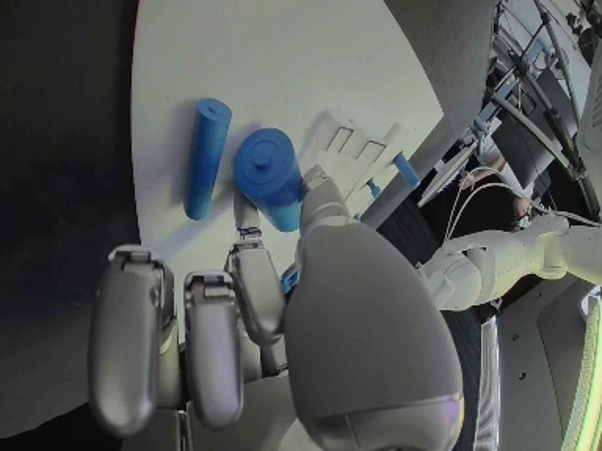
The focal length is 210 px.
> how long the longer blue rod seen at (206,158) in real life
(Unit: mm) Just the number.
50
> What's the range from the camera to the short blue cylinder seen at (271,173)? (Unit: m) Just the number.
0.102
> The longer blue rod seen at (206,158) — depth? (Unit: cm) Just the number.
8.1
